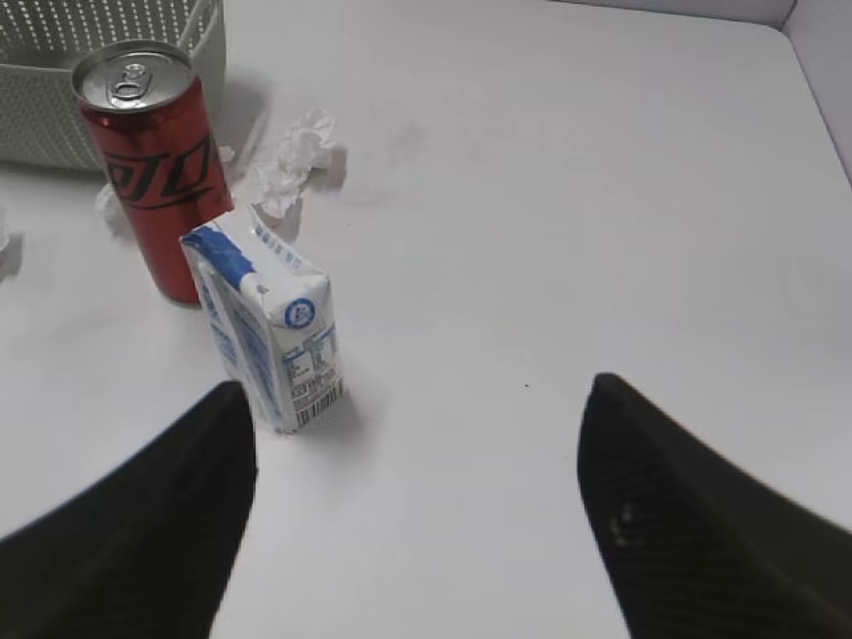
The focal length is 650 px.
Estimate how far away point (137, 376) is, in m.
0.36
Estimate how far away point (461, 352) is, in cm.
37.8
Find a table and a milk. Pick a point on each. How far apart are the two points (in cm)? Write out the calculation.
Table: at (559, 200), depth: about 46.1 cm
Milk: at (268, 321), depth: about 26.2 cm
Difference across the image: about 17.5 cm
Depth difference = 46.1 - 26.2 = 19.9 cm
Distance = sqrt(difference across the image^2 + depth difference^2) = sqrt(17.5^2 + 19.9^2) = 26.5 cm
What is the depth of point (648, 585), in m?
0.09
